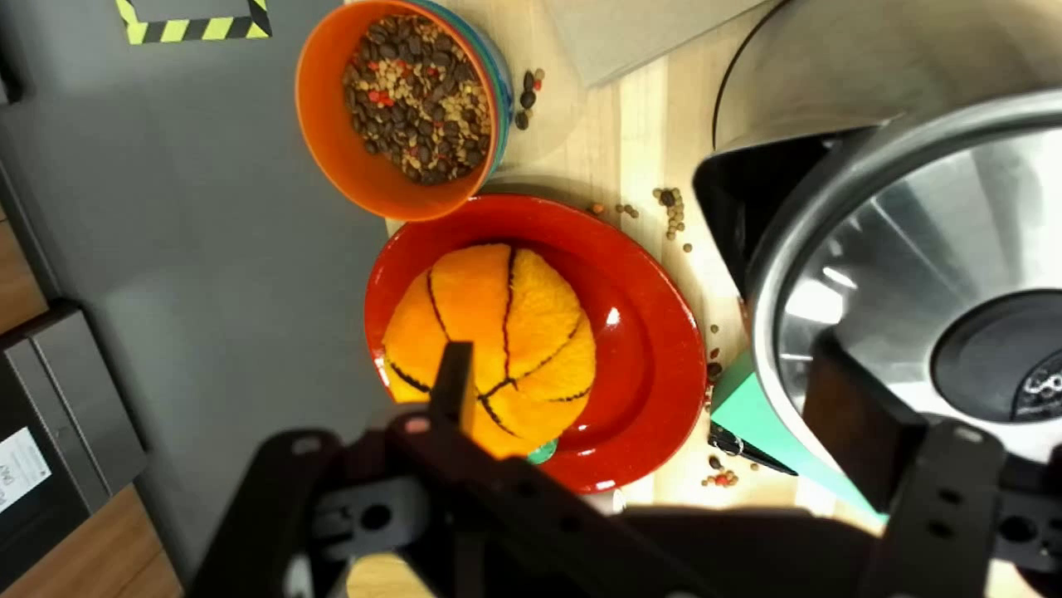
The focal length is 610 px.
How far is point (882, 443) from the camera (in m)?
0.128
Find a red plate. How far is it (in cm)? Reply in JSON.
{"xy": [628, 433], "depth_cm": 46.1}
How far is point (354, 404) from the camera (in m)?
2.073
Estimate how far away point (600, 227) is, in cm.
38.2
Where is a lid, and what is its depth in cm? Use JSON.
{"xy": [908, 260], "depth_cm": 14.7}
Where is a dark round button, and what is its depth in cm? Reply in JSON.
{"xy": [997, 355], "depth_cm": 14.5}
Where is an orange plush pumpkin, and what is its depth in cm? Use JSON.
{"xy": [492, 300], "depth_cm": 36.0}
